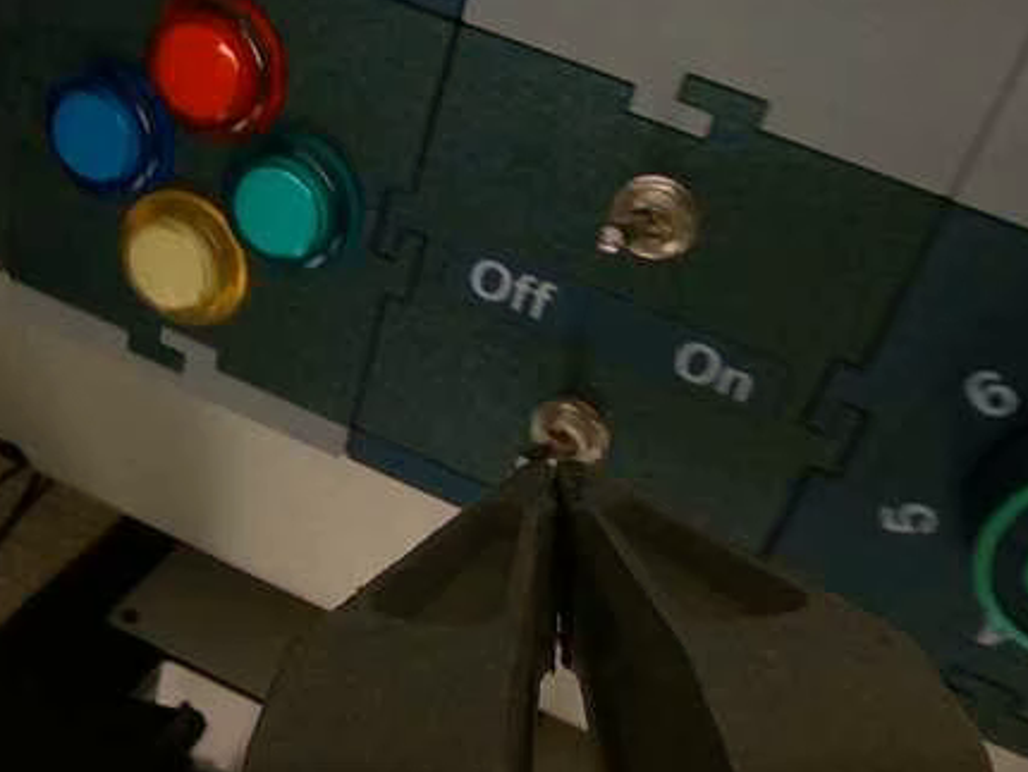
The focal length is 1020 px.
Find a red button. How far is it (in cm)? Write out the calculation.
Location: (213, 60)
Edges: (149, 64), (283, 64)
Apparent size = 283 − 149 = 134 px
Actual size ≈ 2.8 cm
Depth = focal length × actual size ÷ apparent size = 1020 × 2.8 ÷ 134 = 21.3 cm
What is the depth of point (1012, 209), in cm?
18.2
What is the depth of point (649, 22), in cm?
19.0
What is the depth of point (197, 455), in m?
0.371
